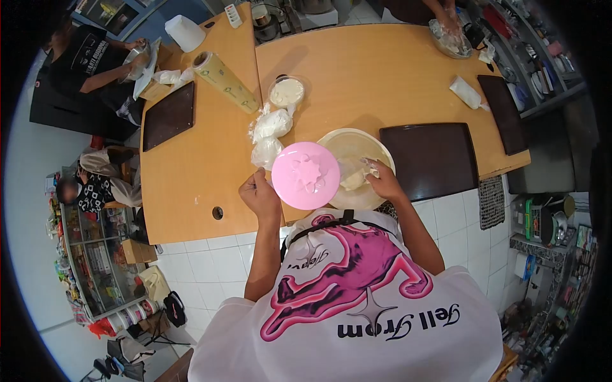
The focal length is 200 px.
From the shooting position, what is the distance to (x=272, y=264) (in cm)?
36.7

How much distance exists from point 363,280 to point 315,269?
86 millimetres

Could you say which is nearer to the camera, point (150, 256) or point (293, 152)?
point (293, 152)

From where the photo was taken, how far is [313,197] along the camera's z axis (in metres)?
0.332

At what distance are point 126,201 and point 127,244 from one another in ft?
1.646

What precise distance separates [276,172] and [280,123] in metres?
0.284

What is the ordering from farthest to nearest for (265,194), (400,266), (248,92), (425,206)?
1. (425,206)
2. (248,92)
3. (265,194)
4. (400,266)

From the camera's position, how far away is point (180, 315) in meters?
1.422

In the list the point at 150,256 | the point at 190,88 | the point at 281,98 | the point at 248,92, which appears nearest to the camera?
the point at 248,92

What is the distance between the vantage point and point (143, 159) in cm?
71.5

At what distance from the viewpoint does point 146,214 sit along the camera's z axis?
70.6 cm

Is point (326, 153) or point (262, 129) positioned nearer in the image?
point (326, 153)

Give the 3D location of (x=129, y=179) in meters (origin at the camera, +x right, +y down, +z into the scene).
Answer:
(-1.641, -0.120, 1.254)

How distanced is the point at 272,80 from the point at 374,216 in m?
0.577

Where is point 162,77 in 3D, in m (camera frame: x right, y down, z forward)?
(-0.669, -0.536, 0.608)

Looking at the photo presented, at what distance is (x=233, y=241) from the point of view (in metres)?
1.397

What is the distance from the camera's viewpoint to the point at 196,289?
1.485 meters

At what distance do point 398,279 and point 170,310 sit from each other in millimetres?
2244

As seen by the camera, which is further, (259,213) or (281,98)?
(281,98)

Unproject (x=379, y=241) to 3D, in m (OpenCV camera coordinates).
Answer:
(0.119, 0.081, 0.299)

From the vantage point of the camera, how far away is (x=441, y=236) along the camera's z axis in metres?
1.193

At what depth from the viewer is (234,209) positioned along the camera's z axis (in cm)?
63.4

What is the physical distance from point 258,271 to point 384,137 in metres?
0.518
